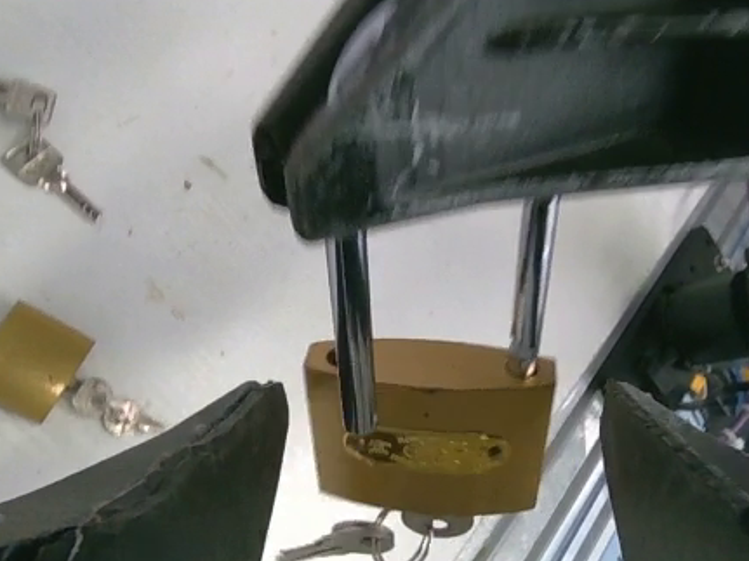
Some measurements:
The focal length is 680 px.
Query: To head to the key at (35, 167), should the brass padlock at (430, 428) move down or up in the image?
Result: up
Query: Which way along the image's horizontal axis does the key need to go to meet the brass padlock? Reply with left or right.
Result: right
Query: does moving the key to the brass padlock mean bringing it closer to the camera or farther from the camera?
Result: closer
